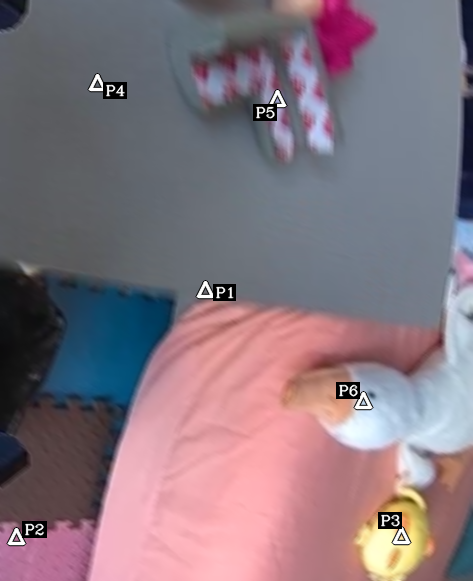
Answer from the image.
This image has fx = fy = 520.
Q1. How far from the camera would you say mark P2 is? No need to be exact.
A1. approx. 95 centimeters

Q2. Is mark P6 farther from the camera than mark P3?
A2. no

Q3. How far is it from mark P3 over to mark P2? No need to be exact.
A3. approx. 81 centimeters

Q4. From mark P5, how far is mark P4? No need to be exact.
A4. approx. 8 centimeters

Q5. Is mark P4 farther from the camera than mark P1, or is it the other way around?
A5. mark P1

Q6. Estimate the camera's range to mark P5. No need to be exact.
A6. approx. 21 centimeters

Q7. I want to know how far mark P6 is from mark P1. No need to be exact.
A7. approx. 61 centimeters

